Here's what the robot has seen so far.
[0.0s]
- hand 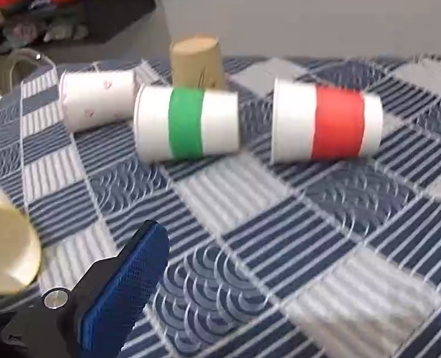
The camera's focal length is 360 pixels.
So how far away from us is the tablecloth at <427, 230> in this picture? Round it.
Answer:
23 centimetres
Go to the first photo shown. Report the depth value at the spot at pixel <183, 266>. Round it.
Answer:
26 centimetres
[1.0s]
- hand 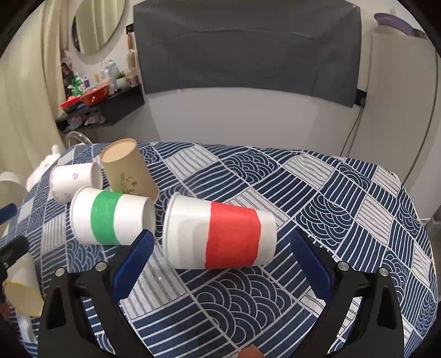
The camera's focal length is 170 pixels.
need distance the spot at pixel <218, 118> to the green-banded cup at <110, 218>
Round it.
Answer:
83 centimetres
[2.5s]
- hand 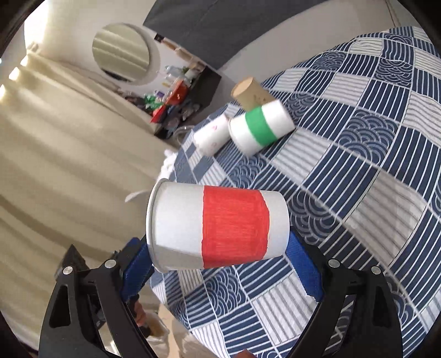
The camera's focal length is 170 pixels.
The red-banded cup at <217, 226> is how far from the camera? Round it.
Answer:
10 centimetres
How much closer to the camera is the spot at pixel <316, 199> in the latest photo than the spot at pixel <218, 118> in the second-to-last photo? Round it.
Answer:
69 centimetres
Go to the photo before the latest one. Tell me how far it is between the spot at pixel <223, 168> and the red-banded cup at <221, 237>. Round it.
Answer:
16 centimetres
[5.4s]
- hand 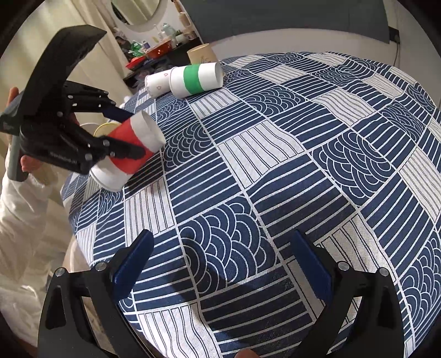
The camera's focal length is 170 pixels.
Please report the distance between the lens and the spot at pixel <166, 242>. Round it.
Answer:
15 centimetres
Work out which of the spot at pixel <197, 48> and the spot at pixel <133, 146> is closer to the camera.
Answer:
The spot at pixel <133, 146>
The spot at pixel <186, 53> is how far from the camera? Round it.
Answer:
82 centimetres
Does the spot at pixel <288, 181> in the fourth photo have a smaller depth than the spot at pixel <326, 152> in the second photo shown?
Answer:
Yes
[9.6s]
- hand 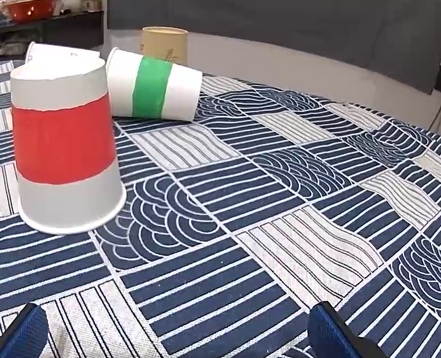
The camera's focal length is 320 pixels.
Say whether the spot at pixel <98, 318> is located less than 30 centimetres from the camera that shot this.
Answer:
Yes
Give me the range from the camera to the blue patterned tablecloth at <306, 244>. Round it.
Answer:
20 centimetres
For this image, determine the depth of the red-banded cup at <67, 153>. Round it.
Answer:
15 centimetres
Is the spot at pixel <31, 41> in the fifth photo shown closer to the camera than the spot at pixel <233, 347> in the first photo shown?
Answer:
No
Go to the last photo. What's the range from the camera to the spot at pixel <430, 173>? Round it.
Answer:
34 centimetres
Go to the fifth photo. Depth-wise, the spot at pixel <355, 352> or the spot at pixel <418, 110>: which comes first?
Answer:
The spot at pixel <355, 352>
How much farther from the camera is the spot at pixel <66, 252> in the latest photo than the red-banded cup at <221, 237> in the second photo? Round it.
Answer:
4 centimetres
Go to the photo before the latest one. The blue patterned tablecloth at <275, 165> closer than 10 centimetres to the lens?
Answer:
No
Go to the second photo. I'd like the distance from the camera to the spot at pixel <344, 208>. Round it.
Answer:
20 centimetres
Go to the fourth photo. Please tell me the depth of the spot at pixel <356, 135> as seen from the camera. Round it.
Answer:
14 centimetres
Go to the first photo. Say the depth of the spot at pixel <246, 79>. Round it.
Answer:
45 centimetres
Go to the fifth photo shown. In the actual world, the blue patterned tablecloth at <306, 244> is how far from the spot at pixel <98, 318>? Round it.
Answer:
13 centimetres
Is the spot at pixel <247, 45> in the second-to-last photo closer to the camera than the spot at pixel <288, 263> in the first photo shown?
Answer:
No
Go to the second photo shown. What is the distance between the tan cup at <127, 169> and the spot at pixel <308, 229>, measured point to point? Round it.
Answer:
23 centimetres
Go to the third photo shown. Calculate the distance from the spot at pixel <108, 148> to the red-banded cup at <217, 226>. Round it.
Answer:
128 centimetres
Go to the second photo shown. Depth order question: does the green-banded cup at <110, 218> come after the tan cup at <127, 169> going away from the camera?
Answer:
No
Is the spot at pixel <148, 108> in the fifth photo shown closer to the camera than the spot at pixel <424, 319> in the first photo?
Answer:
No
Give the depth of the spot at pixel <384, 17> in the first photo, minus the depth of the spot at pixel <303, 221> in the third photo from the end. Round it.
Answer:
69 centimetres
